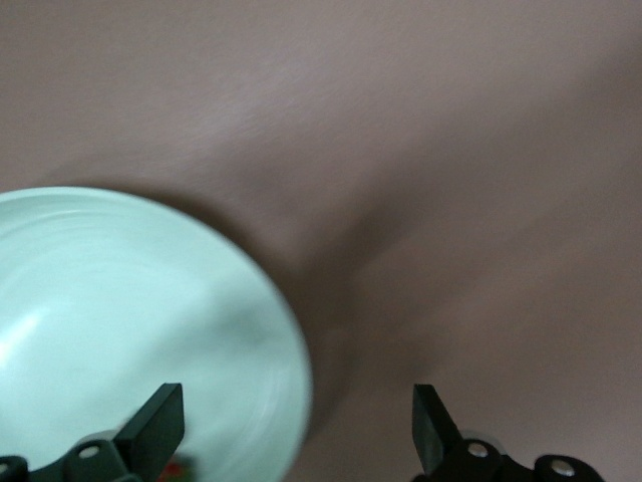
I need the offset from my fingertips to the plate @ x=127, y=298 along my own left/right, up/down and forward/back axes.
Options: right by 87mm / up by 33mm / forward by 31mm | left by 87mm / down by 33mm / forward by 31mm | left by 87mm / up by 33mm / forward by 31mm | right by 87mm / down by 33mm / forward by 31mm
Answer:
left by 87mm / up by 33mm / forward by 31mm
